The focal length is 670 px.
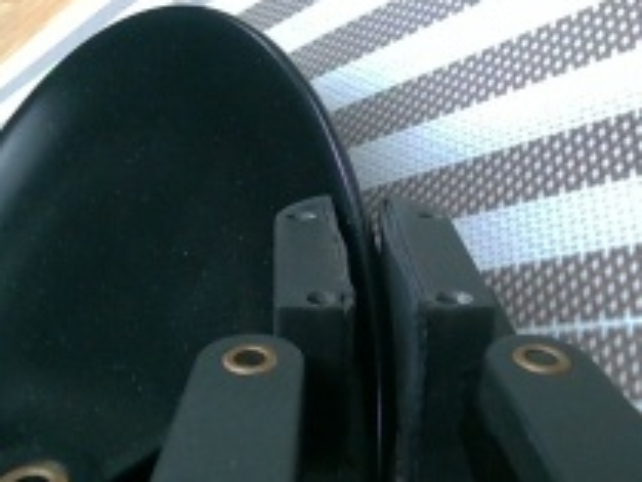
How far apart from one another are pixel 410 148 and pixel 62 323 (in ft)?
0.40

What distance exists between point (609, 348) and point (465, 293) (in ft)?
0.15

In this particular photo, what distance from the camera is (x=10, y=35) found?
0.35 m

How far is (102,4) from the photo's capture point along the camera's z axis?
272 millimetres

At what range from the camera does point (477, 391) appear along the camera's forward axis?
0.07 m

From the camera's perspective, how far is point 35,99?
0.677 ft

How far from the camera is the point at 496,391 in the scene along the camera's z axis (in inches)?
2.69

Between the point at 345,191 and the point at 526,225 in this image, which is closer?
the point at 345,191

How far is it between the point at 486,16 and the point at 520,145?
0.102ft

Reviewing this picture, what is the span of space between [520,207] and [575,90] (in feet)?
0.08

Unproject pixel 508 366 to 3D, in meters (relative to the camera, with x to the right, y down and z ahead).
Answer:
(0.019, 0.013, 0.069)

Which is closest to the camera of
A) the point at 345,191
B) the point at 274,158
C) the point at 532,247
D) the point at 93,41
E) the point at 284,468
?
the point at 284,468

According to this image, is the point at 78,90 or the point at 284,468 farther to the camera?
the point at 78,90

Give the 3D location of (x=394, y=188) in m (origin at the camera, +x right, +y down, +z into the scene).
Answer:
(0.016, -0.011, 0.146)

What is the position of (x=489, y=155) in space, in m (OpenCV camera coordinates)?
(0.033, -0.017, 0.132)

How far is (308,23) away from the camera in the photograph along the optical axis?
0.583ft

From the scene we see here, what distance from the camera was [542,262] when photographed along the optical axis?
120 millimetres

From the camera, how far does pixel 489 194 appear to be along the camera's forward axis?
130mm

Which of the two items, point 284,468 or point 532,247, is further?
point 532,247

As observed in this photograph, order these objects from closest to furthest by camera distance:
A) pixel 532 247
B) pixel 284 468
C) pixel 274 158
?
pixel 284 468
pixel 532 247
pixel 274 158

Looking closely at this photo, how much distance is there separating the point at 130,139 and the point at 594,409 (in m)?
0.16

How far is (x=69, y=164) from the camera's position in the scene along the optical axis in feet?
0.68

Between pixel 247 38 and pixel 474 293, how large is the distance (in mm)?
84
